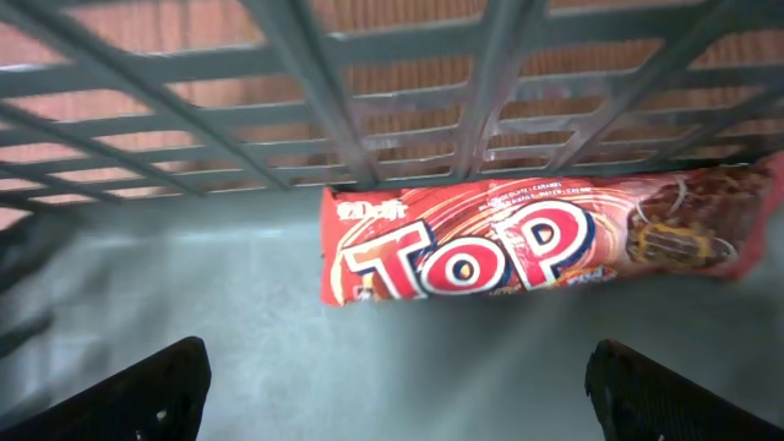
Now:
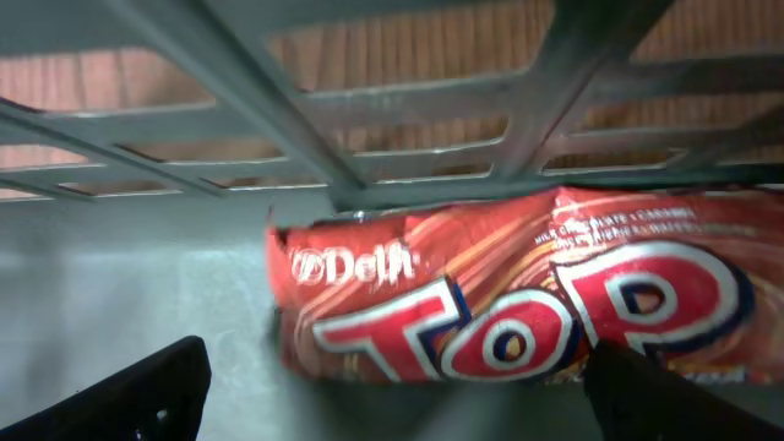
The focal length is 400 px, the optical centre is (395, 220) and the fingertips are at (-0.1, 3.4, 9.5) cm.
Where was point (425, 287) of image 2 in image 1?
[410, 225]
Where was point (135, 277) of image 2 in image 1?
[220, 249]
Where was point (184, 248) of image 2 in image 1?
[255, 228]
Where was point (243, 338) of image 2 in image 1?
[295, 287]
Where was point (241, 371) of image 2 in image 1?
[294, 309]
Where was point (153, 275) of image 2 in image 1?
[232, 247]
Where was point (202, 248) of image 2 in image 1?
[268, 228]
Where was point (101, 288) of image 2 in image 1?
[196, 258]
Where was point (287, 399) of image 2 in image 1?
[325, 325]
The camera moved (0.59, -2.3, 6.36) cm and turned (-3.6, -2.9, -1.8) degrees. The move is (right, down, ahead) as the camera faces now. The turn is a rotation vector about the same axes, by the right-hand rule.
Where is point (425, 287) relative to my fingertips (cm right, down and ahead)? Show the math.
Match in image 1: (410, 225)
Lens distortion: small
Corrected for the turn = (410, 225) rotated by (3.6, 2.9, 1.8) degrees = (431, 201)
Parallax in y = 201 - 287 = -86 px
Pixels from centre = 201 - 220 = -19 px
Depth = (focal length * move down - pixels from centre * move ahead) / parallax = (400 * (-2.3) - (-19) * 6.36) / (-86) = (-920 - (-120.84)) / (-86) = -799.16 / (-86) = 9.3 cm
Right of the camera = (x - centre x) * depth / focal length = (425 - 395) * 9.3 / 400 = 0.7 cm
Down from the camera = (y - centre y) * depth / focal length = (287 - 220) * 9.3 / 400 = 1.6 cm
Offset = (right, down, depth) - fingertips = (0.7, 1.6, 9.3) - (-0.1, 3.4, 9.5) = (0.8, -1.8, -0.2) cm
Would the fingertips close on that exact spot? maybe
